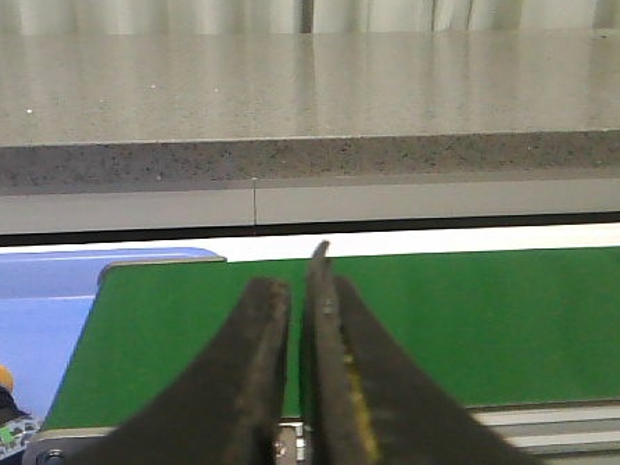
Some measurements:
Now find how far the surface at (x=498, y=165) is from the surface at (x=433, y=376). Straight line: 32.2 cm.
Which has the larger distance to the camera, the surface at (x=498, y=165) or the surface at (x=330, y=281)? Probably the surface at (x=498, y=165).
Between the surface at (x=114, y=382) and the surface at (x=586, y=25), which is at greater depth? The surface at (x=586, y=25) is more distant.
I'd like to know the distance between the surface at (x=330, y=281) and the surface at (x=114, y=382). 25.3 cm or so.
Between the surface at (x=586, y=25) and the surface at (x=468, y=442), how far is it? Close to 108.6 cm.
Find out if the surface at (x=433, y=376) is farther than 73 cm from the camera nope
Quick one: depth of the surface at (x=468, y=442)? The camera is 6.8 cm from the surface at (x=468, y=442).
